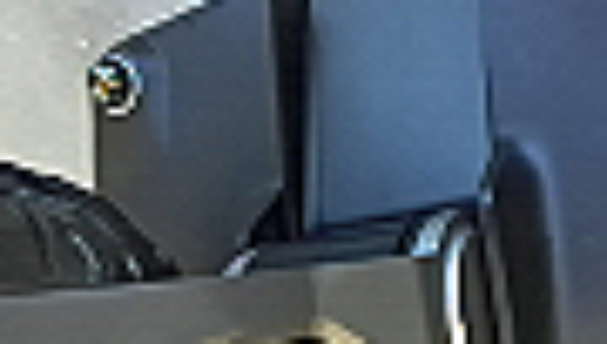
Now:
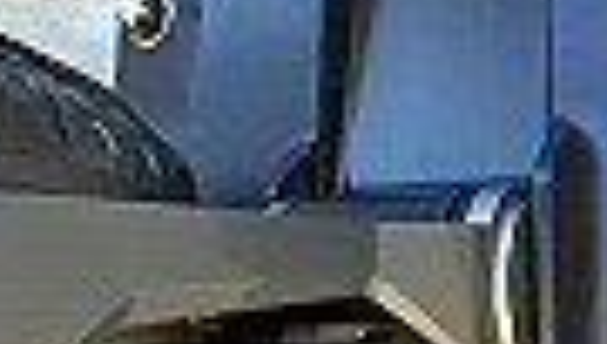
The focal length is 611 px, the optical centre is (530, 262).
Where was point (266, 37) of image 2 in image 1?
[225, 93]
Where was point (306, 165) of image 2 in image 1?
[275, 210]
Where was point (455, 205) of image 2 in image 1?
[408, 234]
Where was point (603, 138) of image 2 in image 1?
[544, 153]
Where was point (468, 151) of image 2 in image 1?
[424, 180]
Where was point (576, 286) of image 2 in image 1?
[533, 299]
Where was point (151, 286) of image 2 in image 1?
out of view
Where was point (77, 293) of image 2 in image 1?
out of view
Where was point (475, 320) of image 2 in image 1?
out of view
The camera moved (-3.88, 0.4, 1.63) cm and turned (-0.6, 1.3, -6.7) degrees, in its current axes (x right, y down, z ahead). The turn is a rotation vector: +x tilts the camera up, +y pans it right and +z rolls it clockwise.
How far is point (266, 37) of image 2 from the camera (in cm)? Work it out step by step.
Match in image 1: (225, 93)
Lens distortion: small
With the camera's turn undone = (225, 93) rotated by (0.6, -1.3, 6.7) degrees = (229, 48)
Shift in x = 229 - 266 = -37 px
Pixels from centre = 229 - 530 = -301 px
Depth = (focal length × move right - pixels from centre × move ahead) / shift = (611 × (-3.88) - (-301) × 1.63) / (-37) = (-2370.68 - (-490.63)) / (-37) = -1880.05 / (-37) = 50.8 cm
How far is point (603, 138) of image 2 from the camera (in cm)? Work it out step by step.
Match in image 1: (544, 153)
Lens distortion: small
With the camera's turn undone = (544, 153) rotated by (0.6, -1.3, 6.7) degrees = (543, 148)
Shift in x = 543 - 603 = -60 px
Pixels from centre = 543 - 530 = 13 px
Depth = (focal length × move right - pixels from centre × move ahead) / shift = (611 × (-3.88) - 13 × 1.63) / (-60) = (-2370.68 - 21.19) / (-60) = -2391.87 / (-60) = 39.9 cm
